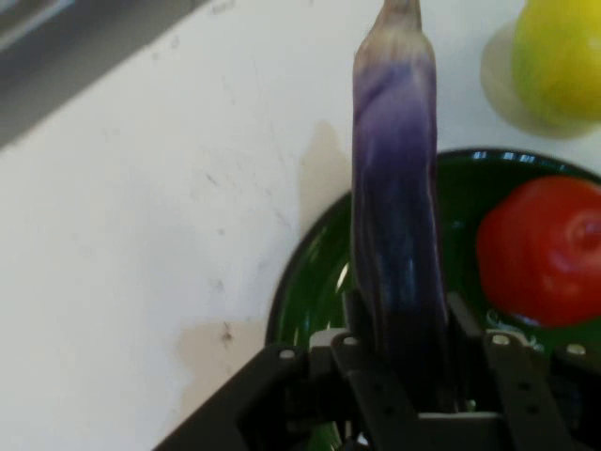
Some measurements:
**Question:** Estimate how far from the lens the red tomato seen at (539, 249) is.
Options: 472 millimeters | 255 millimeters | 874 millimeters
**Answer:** 255 millimeters

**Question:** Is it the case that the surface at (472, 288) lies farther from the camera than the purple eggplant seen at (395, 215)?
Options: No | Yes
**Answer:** Yes

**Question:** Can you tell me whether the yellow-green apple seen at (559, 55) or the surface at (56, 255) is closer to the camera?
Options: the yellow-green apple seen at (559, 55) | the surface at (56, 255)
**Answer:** the yellow-green apple seen at (559, 55)

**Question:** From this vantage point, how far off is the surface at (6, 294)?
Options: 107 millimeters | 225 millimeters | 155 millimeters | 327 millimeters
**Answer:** 327 millimeters

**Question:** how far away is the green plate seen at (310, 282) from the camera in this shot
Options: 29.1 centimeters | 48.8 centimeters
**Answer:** 29.1 centimeters

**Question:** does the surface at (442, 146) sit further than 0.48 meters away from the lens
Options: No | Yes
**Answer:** No

